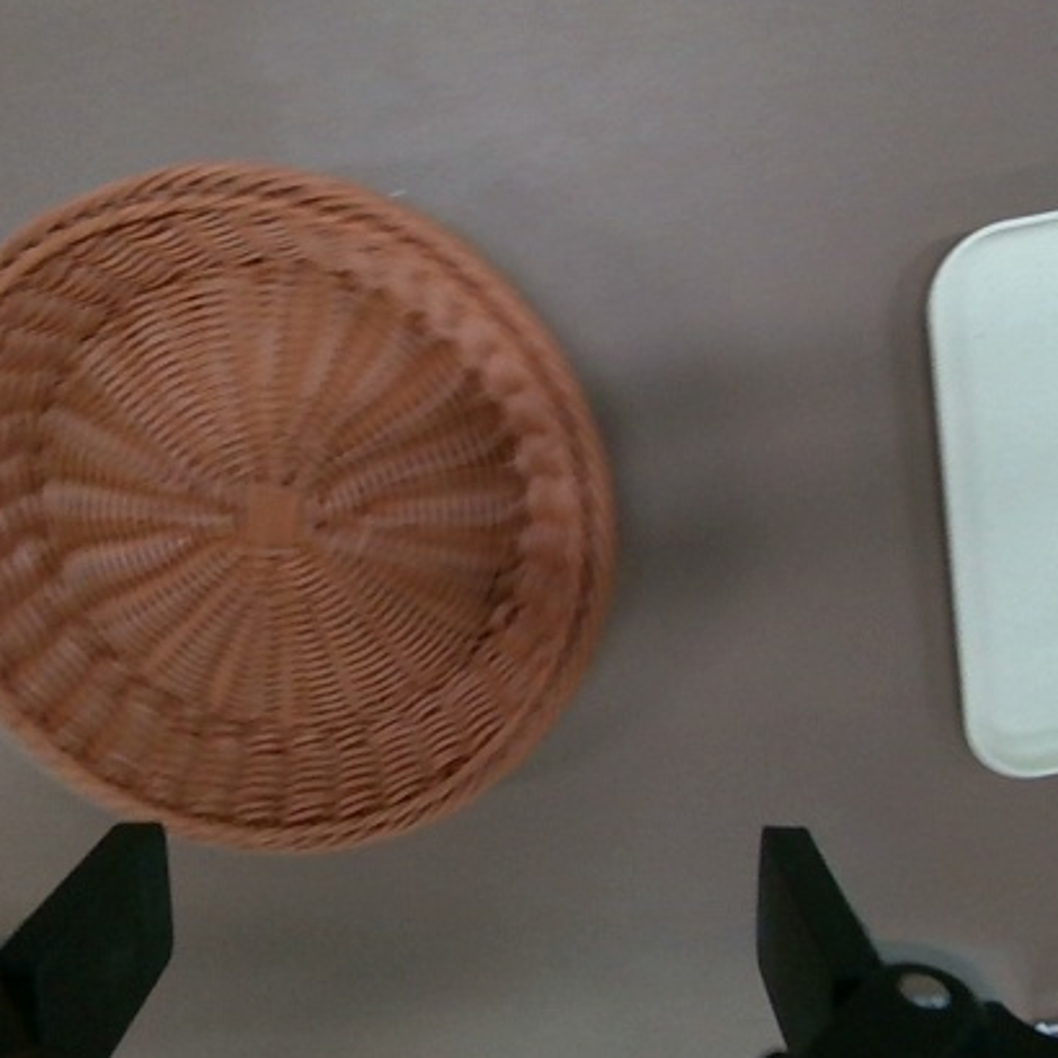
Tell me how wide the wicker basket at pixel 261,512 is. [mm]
~287 mm.

